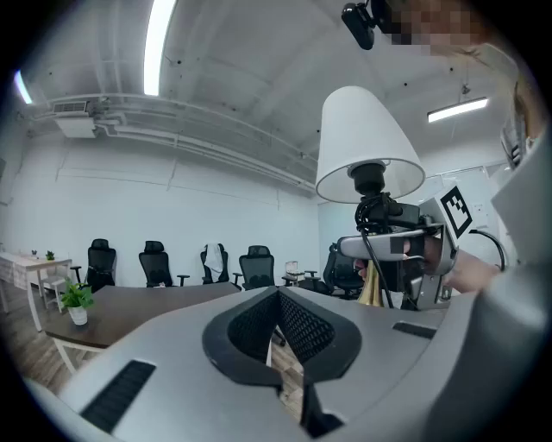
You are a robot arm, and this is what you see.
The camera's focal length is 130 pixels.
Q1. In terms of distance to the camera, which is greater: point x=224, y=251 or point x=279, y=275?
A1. Point x=279, y=275.

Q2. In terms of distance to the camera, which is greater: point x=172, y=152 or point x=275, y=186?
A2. Point x=275, y=186.

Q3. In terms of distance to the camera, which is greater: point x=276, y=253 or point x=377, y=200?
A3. Point x=276, y=253.

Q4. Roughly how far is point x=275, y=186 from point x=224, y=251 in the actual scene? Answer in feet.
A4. 6.9 ft.

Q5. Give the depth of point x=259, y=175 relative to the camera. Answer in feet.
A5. 10.3 ft.

